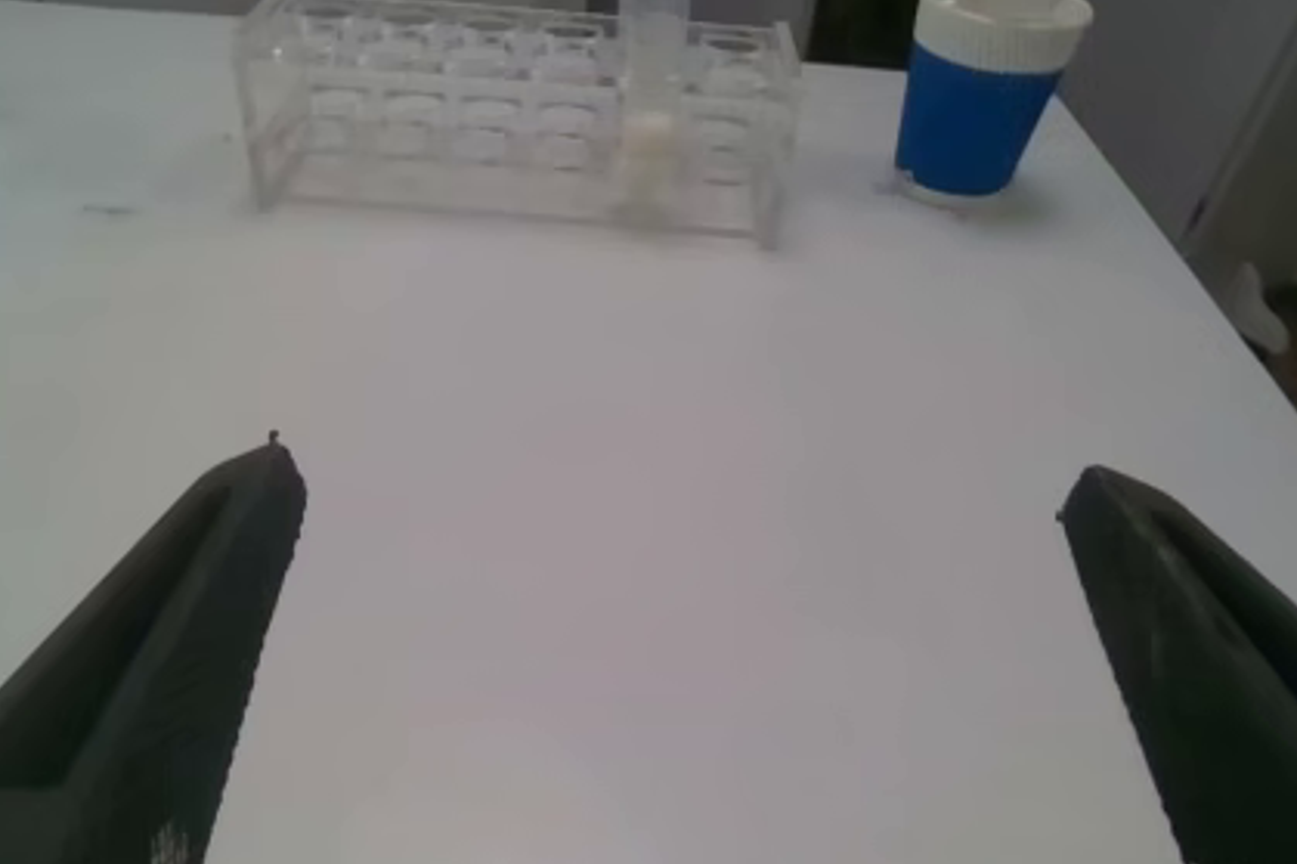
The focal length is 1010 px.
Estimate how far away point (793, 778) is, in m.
0.258
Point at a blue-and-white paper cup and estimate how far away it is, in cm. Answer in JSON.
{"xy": [1001, 26], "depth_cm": 43.0}
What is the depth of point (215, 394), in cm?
35.6
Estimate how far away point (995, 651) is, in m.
0.291
